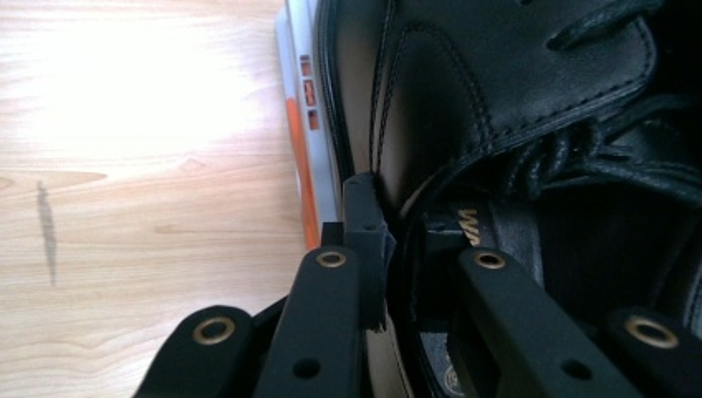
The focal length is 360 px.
distance from camera to the surface at (91,73)? Tell me briefly. About 30.5 cm.
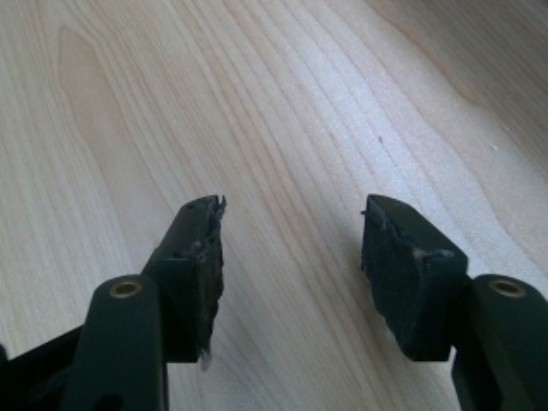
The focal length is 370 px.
distance from camera to the surface at (355,72)? Tell me briefly. About 14.6 cm.
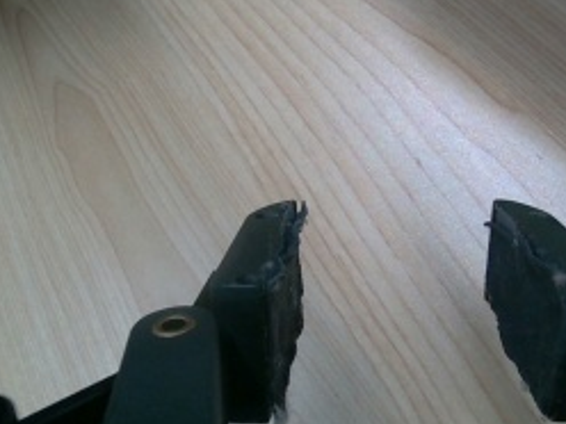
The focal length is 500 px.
distance from camera to the surface at (94,231)? Tell me briefly. About 20.1 cm.
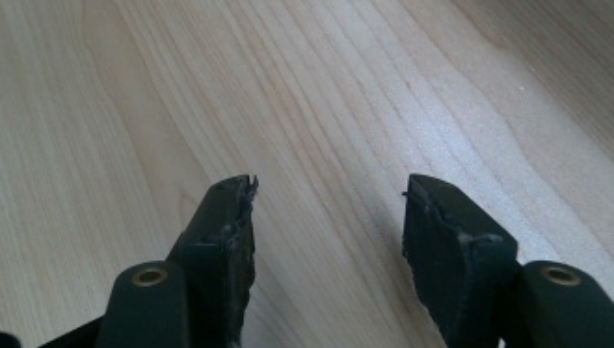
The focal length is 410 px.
distance from camera to the surface at (276,175)? Tell me briefly. About 15.1 cm.
